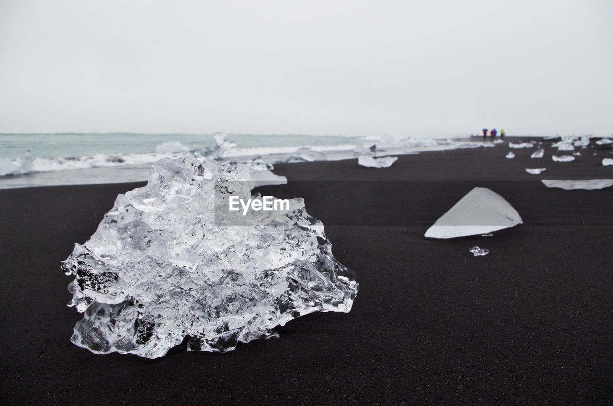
The breadth of the large ice chunk at pixel (199, 266) is about 0.7 m.
The large ice chunk at pixel (199, 266) and the small ice fragment at pixel (475, 216) differ in depth, and the closer of them is the large ice chunk.
The large ice chunk at pixel (199, 266) and the small ice fragment at pixel (475, 216) sit about 1.3 m from each other.
